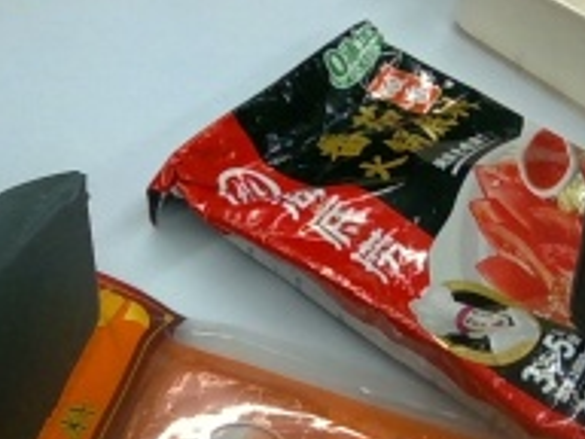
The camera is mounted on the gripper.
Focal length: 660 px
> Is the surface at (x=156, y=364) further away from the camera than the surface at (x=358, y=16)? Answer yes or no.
no
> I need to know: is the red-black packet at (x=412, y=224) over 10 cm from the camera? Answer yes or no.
yes
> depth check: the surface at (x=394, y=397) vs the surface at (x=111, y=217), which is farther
The surface at (x=111, y=217), by depth.
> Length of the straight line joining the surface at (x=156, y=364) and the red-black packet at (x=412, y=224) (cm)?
Looks like 10.4 cm.
